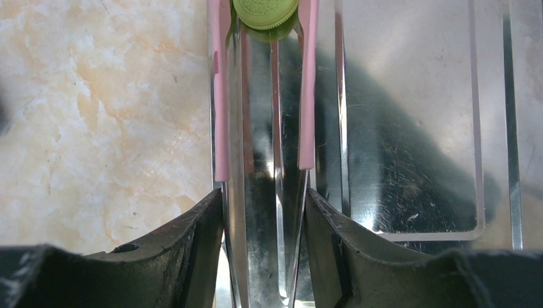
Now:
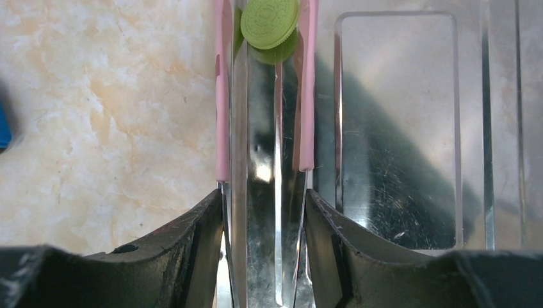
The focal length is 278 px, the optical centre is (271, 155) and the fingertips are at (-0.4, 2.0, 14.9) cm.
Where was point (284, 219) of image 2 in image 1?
[285, 205]
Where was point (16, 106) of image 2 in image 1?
[1, 93]
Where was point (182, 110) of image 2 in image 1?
[173, 90]
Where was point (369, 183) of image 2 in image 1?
[377, 161]
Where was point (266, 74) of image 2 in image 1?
[261, 54]
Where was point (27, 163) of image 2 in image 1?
[15, 153]
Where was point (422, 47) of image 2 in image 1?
[433, 8]
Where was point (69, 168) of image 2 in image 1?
[58, 157]
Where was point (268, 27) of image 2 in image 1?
out of view
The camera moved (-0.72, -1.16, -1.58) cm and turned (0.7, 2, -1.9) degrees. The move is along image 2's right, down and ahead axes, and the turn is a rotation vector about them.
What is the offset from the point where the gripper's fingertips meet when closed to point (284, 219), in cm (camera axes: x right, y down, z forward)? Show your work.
In image 1: (285, 205)
Lens distortion: small
Without the rotation = (285, 205) rotated by (-0.7, -2, 1.9) degrees = (274, 209)
Parallax in x = 274 - 284 = -10 px
Pixels from centre = 274 - 271 = 3 px
Depth = (focal length · move right - pixels from centre · move ahead) / parallax = (278 · (-0.72) - 3 · (-1.58)) / (-10) = (-200.16 - (-4.74)) / (-10) = -195.42 / (-10) = 19.5 cm
Right of the camera = (x - centre x) · depth / focal length = (284 - 271) · 19.5 / 278 = 0.9 cm
Down from the camera = (y - centre y) · depth / focal length = (219 - 155) · 19.5 / 278 = 4.5 cm
Offset = (right, down, depth) - fingertips = (0.9, 4.5, 19.5) - (-0.4, 2.0, 14.9) = (1.3, 2.5, 4.6) cm
Between the fingers? no
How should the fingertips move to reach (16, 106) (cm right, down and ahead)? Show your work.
In image 1: (1, 93)
Lens distortion: small
Without the rotation = (1, 93) rotated by (-0.7, -2, 1.9) degrees = (-15, 85)
Parallax in x = -15 - 16 = -31 px
Pixels from centre = -15 - 271 = -286 px
Depth = (focal length · move right - pixels from centre · move ahead) / parallax = (278 · (-0.72) - (-286) · (-1.58)) / (-31) = (-200.16 - 451.88) / (-31) = -652.04 / (-31) = 21.0 cm
Right of the camera ≈ -19.6 cm
Down from the camera ≈ -3.8 cm
Offset = (right, down, depth) - fingertips = (-19.6, -3.8, 21.0) - (-0.4, 2.0, 14.9) = (-19.2, -5.8, 6.1) cm
Between the fingers? no
